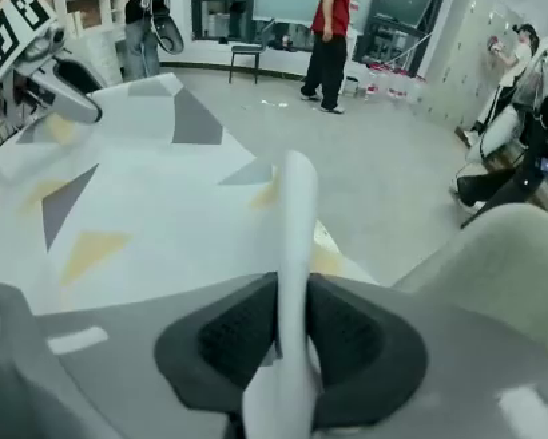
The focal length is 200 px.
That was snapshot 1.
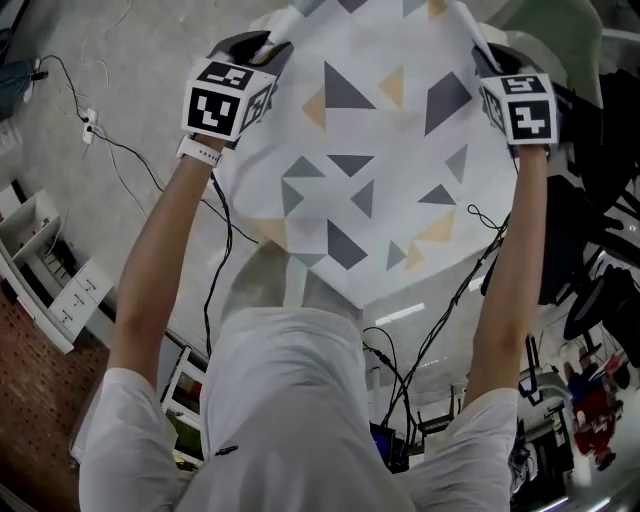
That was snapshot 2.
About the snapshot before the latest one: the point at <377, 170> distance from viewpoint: 1.38m.
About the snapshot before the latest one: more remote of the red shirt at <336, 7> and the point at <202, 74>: The point at <202, 74>.
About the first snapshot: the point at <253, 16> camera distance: 1.92m.
